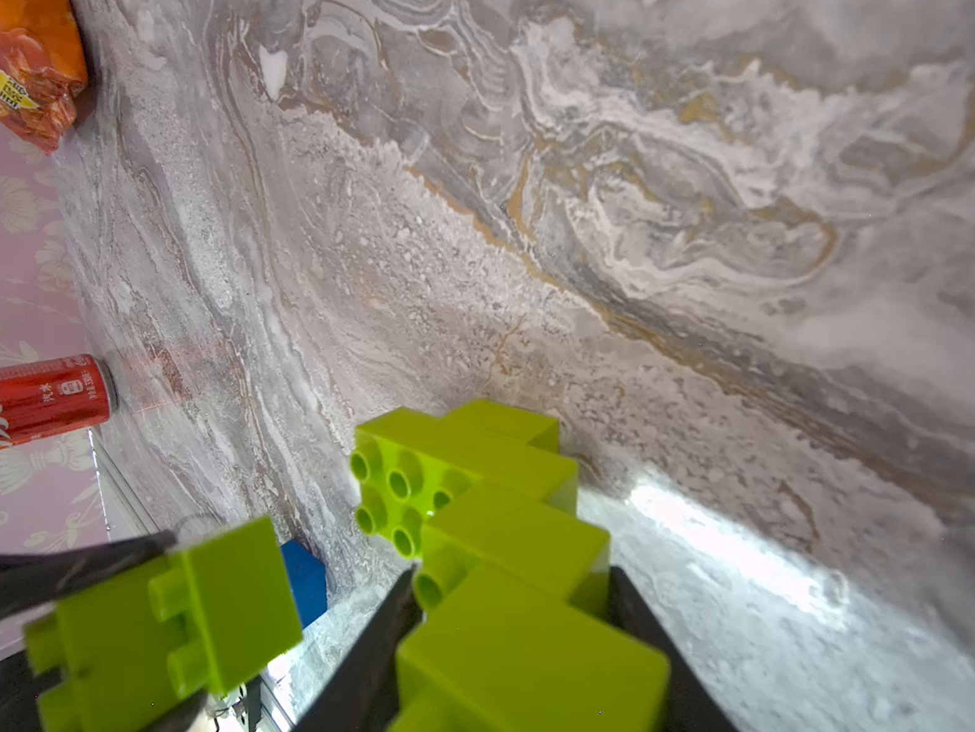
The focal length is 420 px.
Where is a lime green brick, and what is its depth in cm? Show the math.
Pixel: (499, 528)
Opposite edges: (422, 546), (608, 552)
Apparent size = sqrt((608 - 422)**2 + (552 - 546)**2) = 186 px
Physical size ~ 3.6 cm
Depth = focal length * physical size / apparent size = 420 * 3.6 / 186 = 8.1 cm
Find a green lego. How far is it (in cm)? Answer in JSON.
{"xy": [156, 635], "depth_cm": 9.8}
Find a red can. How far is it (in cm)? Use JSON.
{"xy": [64, 397], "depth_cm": 38.3}
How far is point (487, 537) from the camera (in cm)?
7.9
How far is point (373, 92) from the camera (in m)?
0.15
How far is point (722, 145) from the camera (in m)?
0.09
